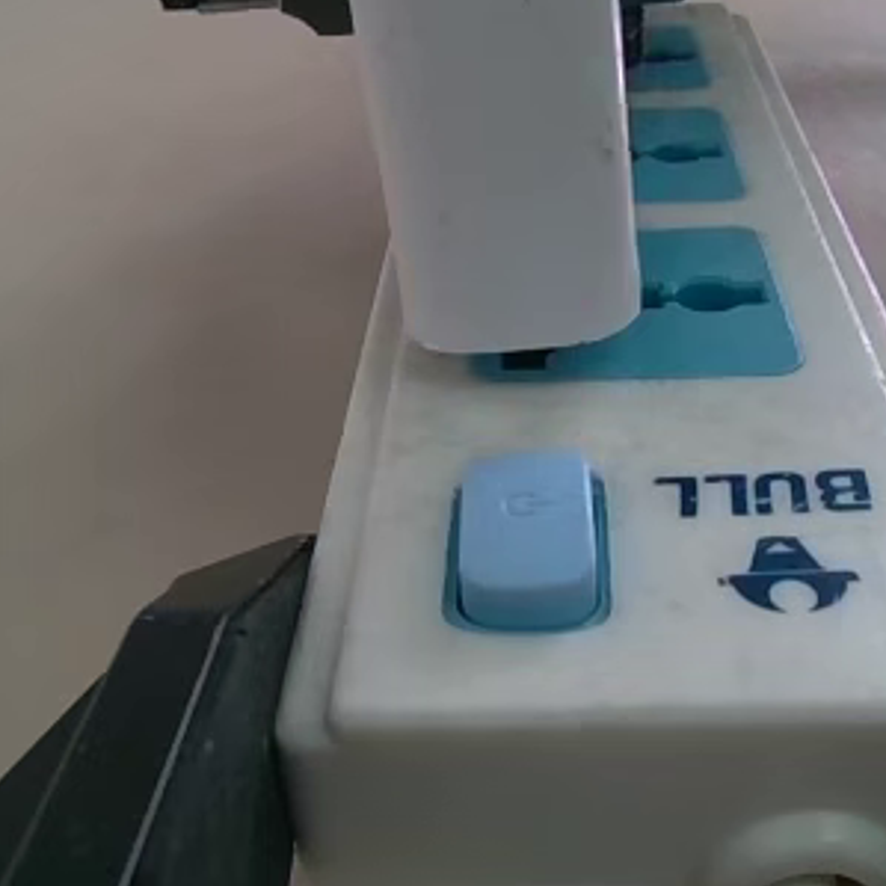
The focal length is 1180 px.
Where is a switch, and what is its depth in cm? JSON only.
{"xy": [525, 537], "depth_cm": 9.1}
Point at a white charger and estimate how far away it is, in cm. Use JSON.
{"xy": [490, 54], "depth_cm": 8.9}
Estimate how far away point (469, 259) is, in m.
0.104
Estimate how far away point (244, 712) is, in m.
0.078
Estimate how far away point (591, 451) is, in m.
0.105
